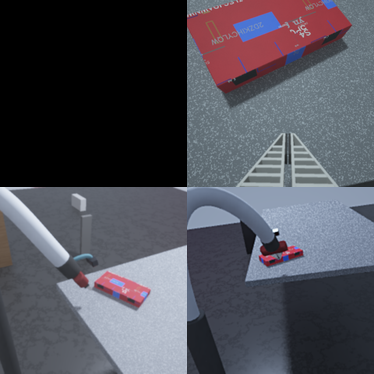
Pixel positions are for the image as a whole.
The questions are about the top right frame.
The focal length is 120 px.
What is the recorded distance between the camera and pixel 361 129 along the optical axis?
0.526 ft

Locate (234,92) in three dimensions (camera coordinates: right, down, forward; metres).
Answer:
(-0.060, -0.002, 0.161)

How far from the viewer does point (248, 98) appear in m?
0.160

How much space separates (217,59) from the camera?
14.1 cm

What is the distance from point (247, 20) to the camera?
15.9 cm

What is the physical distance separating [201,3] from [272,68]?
6.26 inches

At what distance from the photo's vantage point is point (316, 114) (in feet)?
0.530

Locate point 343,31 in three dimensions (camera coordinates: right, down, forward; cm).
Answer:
(9.7, -9.5, 17.8)

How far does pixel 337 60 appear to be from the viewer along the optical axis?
0.617 feet

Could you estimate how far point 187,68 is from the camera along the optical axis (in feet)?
0.540

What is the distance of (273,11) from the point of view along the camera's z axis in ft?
0.548

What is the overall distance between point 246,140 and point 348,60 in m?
0.193

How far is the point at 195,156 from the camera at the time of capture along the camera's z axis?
138 mm

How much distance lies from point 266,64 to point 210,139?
11.0cm

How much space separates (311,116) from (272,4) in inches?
6.60

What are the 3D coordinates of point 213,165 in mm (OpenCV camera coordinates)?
(-74, 81, 137)
